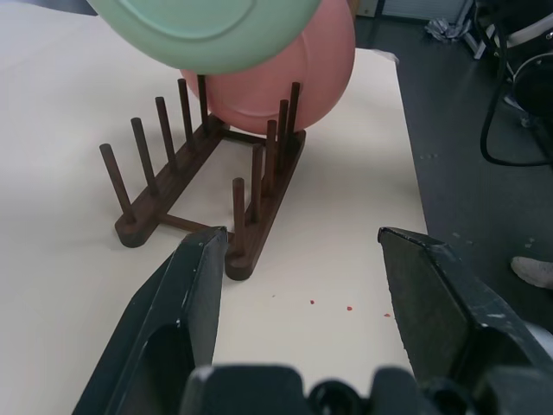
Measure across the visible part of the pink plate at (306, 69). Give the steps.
Physical size ≈ 14.1 cm
Edge pixels: (226, 122), (354, 38)
Size in the image = sqrt((354 - 226)^2 + (122 - 38)^2) = 153 px
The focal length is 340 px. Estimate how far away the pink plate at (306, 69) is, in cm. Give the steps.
Distance from the camera = focal length * physical size / size in the image = 340 * 14.1 / 153 = 31.3 cm
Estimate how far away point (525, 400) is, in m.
0.05
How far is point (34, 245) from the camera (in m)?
0.26
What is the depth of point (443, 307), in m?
0.07
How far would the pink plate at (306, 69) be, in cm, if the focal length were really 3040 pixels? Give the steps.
Distance from the camera = focal length * physical size / size in the image = 3040 * 14.1 / 153 = 280.2 cm
